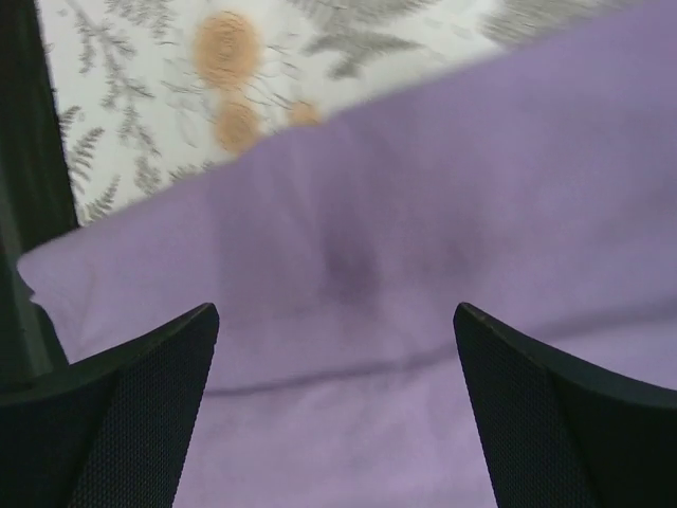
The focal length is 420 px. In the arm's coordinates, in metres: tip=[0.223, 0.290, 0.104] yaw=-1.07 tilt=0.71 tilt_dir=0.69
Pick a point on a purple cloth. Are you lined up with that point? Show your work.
Purple cloth: at (509, 185)
Spot straight below the gripper: (363, 265)
Gap right in the picture ≈ 0.075 m
Gap up in the picture ≈ 0.044 m
Picture right, in the arm's axes = (cos(yaw), sin(yaw)) = (cos(-1.07), sin(-1.07)) = (0.480, -0.877)
Picture up, in the arm's axes = (-sin(yaw), cos(yaw)) = (0.877, 0.480)
Move = gap right · picture right + gap up · picture up = 0.075 · (0.480, -0.877) + 0.044 · (0.877, 0.480) = (0.075, -0.045) m
Target = tip + move = (0.223, 0.290) + (0.075, -0.045) = (0.298, 0.245) m
Length of the move = √(0.075² + (-0.045)²) = 0.087 m
Lined up (within 0.02 m)? 0.087 ≥ 0.02, so no
